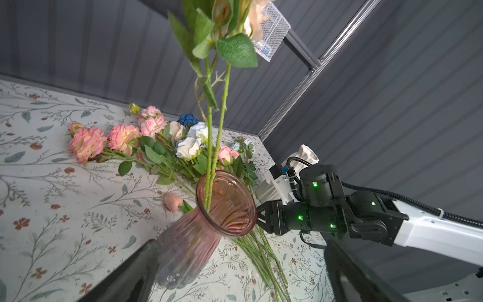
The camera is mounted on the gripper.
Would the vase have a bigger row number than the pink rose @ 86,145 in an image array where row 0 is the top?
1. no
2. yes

2.

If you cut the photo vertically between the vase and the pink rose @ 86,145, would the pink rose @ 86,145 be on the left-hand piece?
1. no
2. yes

2.

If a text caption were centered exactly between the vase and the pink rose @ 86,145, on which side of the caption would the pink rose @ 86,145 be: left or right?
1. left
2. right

1.

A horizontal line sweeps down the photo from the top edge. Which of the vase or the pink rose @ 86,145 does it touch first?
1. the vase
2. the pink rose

2.

